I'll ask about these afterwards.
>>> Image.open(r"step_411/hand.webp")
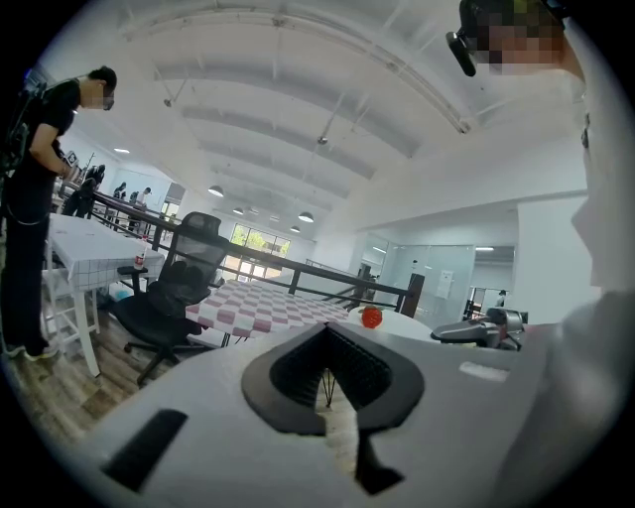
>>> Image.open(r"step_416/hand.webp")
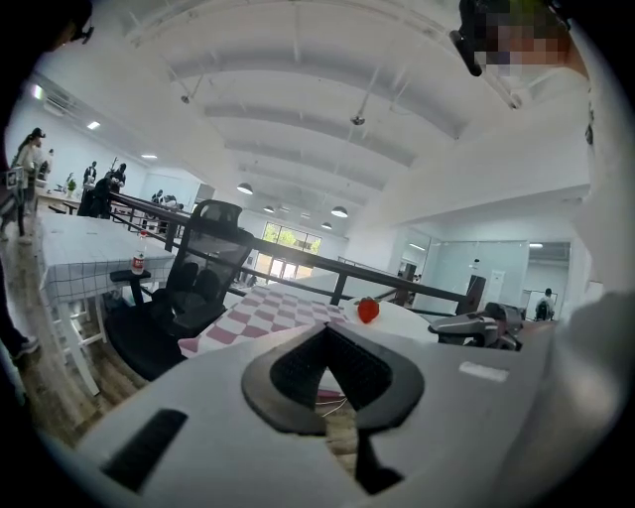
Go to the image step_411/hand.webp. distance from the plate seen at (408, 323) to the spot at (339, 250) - 5.1 m.
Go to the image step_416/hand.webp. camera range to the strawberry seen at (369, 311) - 0.2 m.
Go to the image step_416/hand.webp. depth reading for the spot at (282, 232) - 6.8 m.
